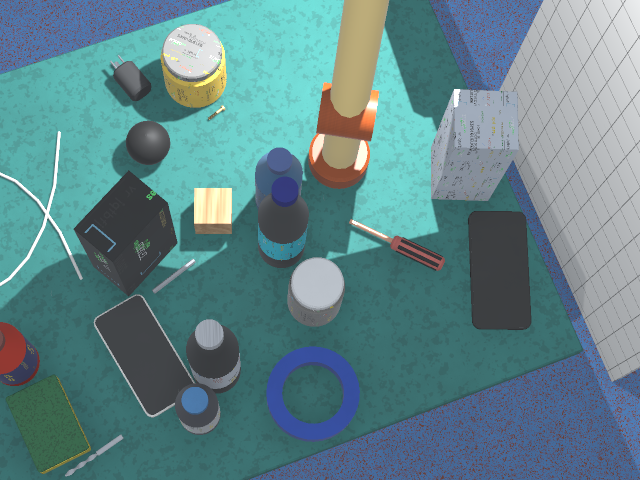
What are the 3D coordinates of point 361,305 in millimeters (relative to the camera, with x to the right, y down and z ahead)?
(53, 83, 1520)

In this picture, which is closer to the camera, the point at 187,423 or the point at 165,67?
the point at 187,423

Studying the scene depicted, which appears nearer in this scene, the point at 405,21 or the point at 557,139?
the point at 405,21

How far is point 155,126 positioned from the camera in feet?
4.982

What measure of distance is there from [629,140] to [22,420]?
42.12 inches

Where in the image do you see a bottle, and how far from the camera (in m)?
[198, 409], 1.349 m

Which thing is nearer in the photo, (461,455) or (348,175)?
(348,175)

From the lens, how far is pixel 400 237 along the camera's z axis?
153.0 centimetres

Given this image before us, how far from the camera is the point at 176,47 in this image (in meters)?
1.500

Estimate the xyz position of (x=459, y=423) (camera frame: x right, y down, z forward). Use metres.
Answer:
(0.278, 0.366, 2.383)

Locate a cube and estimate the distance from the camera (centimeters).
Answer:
[213,210], 149.6 centimeters

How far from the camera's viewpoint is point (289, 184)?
1.316 m

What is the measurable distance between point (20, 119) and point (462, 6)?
4.359 ft

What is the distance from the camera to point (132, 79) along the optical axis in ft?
5.098

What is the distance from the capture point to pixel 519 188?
2.524 metres

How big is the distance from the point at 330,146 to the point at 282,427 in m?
0.348

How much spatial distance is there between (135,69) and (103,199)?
0.871ft

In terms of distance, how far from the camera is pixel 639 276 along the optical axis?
2098 mm

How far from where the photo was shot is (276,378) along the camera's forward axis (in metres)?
1.465
